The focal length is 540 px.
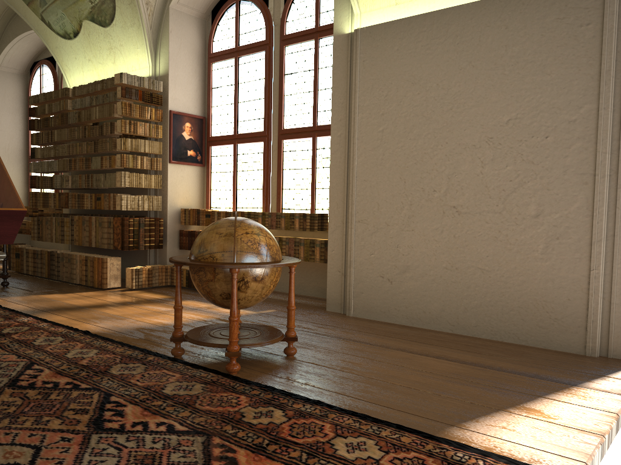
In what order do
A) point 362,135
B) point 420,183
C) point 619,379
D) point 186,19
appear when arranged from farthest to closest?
point 186,19, point 362,135, point 420,183, point 619,379

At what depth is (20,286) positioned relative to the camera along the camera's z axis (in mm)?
9619

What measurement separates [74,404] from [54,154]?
28.2 feet

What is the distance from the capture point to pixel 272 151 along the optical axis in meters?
9.77

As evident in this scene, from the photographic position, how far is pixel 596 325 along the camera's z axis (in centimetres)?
564

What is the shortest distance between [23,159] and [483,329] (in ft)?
47.2

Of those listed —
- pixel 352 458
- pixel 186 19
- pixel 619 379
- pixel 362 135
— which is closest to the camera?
pixel 352 458

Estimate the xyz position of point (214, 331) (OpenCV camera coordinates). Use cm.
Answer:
(-96, 88, 538)

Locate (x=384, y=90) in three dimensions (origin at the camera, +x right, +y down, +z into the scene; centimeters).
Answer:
(99, -203, 714)

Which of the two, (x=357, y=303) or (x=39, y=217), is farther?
(x=39, y=217)

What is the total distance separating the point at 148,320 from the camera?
699 centimetres

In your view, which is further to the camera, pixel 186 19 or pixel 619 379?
pixel 186 19

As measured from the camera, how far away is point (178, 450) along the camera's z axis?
10.4 feet

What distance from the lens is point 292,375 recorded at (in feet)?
15.7

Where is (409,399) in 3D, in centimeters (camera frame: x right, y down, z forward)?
(77, 123, 422)

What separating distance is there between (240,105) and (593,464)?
8557 mm

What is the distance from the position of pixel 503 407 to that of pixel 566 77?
3.68 m

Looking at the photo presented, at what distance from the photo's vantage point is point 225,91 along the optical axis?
10.5 m

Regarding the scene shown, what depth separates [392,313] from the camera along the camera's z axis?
7173 mm

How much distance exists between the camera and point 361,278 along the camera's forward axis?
24.5 feet

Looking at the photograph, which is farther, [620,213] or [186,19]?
[186,19]

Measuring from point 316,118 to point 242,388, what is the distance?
575 cm

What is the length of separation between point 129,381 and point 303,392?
4.69 feet
